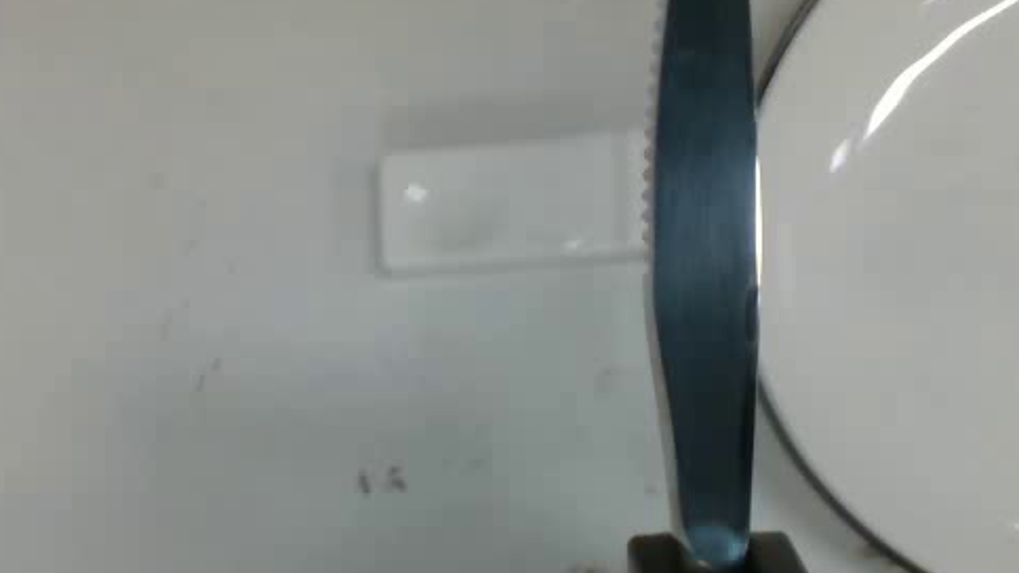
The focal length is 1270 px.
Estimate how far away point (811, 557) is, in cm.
32.5
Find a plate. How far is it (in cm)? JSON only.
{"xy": [975, 112], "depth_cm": 31.0}
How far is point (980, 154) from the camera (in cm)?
31.1
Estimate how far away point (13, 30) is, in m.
0.38
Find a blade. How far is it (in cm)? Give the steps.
Location: (704, 154)
Edges: (651, 261), (754, 261)
Size in the image = 754 - 651 = 103 px
Physical size ~ 1.4 cm
Depth = focal length * physical size / size in the image = 1270 * 1.4 / 103 = 17.3 cm
